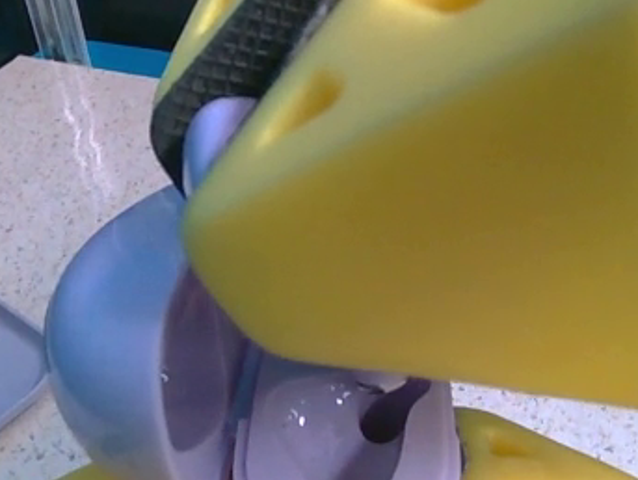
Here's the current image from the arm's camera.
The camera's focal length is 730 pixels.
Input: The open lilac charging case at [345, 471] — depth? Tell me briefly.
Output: 0.063 meters, roughly.
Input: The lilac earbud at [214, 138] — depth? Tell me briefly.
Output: 0.059 meters, roughly.
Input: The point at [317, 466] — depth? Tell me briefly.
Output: 0.063 meters, roughly.
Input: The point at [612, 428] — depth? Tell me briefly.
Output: 0.400 meters, roughly.
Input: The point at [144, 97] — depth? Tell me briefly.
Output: 0.692 meters, roughly.
